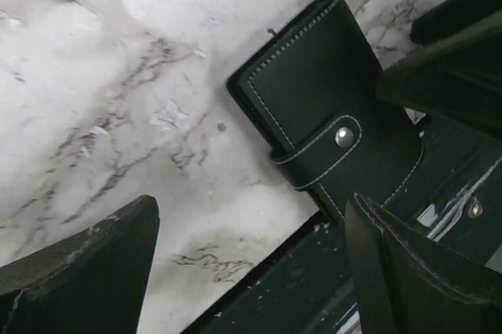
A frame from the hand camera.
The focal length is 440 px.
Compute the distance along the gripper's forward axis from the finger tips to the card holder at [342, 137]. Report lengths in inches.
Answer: The card holder at [342, 137] is 2.3 inches ahead.
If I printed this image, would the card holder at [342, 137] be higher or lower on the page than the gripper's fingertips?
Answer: In the image, the card holder at [342, 137] appears higher than the gripper's fingertips.
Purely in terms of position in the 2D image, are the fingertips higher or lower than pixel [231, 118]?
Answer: In the 2D image, the fingertips appear lower than pixel [231, 118].
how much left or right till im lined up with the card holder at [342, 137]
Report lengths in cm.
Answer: Around 4.1 centimeters to the right.
